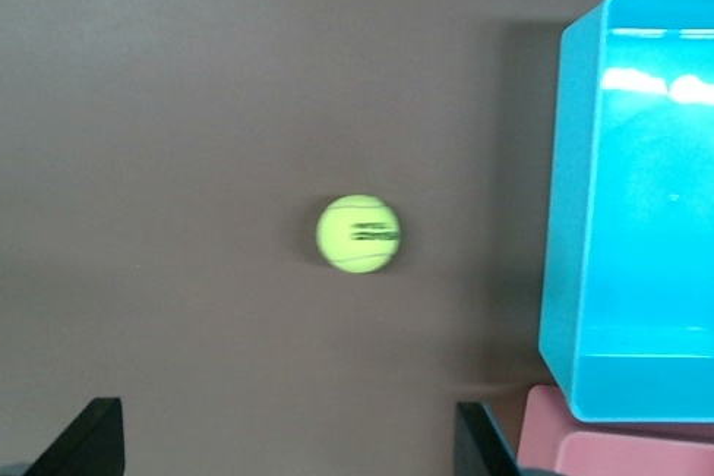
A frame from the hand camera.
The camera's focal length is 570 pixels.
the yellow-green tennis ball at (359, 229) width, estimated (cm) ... 6.8
